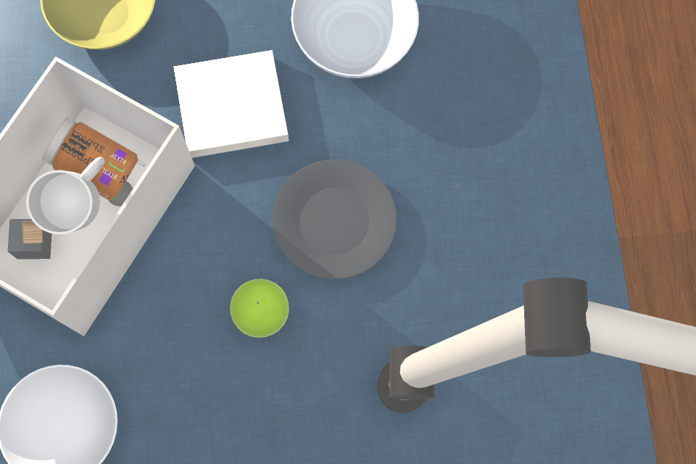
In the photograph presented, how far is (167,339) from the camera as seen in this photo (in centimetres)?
145.9

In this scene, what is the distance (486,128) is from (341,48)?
259mm

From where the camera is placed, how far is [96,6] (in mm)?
1587

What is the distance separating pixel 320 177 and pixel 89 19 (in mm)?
446

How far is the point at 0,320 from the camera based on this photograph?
1.461 m

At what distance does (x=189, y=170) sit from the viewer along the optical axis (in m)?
1.515

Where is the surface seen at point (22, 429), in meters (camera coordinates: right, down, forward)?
(-0.454, 0.275, 1.409)

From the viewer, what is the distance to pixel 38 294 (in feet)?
4.819

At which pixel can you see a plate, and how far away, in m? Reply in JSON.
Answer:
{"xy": [334, 219], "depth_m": 1.506}

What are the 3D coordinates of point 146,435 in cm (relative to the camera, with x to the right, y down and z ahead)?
(-28.5, 28.7, 142.4)

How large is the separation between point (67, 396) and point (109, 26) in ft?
1.883

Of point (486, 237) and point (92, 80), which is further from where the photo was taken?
point (486, 237)

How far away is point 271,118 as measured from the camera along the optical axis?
151.8 centimetres

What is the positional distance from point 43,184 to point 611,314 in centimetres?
81.3

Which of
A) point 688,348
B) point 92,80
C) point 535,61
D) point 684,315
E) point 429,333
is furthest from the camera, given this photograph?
point 684,315

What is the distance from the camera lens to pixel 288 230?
4.897ft

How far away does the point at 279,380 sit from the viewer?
4.750ft

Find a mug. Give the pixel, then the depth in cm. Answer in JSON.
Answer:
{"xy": [64, 199], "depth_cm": 139.3}

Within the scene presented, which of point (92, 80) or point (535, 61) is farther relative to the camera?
point (535, 61)
